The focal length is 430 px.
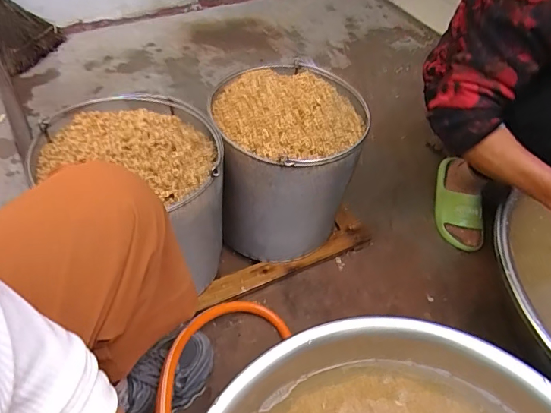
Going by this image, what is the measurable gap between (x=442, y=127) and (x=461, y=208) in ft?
1.340

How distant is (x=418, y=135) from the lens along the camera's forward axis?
1.268 metres

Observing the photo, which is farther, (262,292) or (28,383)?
(262,292)

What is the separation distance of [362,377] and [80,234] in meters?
0.540

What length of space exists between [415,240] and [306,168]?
0.471 meters

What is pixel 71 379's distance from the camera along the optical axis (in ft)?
0.951

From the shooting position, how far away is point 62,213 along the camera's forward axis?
15.41 inches

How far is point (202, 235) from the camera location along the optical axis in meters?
0.725

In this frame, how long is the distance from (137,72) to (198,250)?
0.828 metres

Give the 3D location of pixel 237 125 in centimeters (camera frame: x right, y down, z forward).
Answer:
(-6.6, -14.1, 74.2)

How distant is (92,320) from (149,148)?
1.090 feet

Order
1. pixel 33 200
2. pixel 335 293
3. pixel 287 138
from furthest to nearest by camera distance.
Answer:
pixel 335 293
pixel 287 138
pixel 33 200

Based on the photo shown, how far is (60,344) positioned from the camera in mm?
290

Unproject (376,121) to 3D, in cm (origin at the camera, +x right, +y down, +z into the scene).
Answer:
(30.4, -25.6, 128.4)

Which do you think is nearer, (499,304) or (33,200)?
(33,200)

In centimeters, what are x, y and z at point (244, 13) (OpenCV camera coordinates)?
(-11.9, -72.9, 160.4)

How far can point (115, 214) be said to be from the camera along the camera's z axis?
389mm

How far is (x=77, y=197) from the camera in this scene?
39.1 cm

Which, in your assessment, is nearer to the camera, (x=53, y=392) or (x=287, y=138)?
(x=53, y=392)

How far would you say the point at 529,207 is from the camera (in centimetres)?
89.1

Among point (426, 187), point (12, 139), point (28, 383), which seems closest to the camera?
point (28, 383)

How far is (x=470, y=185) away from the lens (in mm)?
1034

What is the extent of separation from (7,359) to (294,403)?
0.541m
